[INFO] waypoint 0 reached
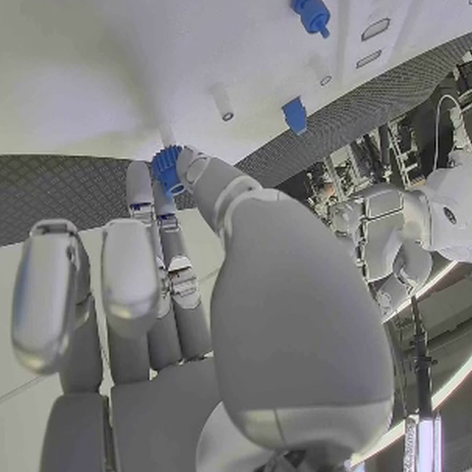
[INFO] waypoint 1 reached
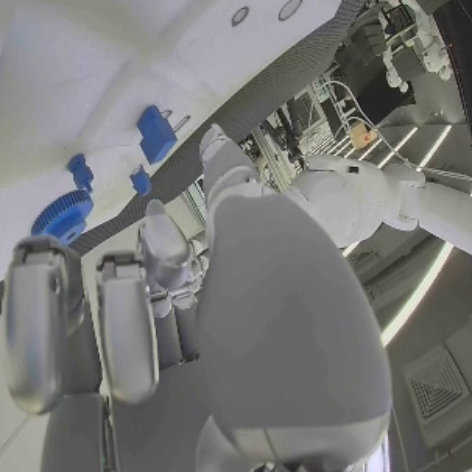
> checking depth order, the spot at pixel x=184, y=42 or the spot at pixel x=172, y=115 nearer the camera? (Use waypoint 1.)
It's the spot at pixel x=184, y=42.
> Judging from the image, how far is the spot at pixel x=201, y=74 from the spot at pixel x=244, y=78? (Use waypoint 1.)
Somewhere around 7.3 cm.
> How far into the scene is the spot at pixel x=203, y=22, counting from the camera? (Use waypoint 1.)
Roughly 9.0 cm from the viewpoint.
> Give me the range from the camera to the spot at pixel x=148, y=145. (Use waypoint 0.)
Depth: 14.0 cm.
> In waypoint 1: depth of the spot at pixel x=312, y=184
21.0 cm, roughly.
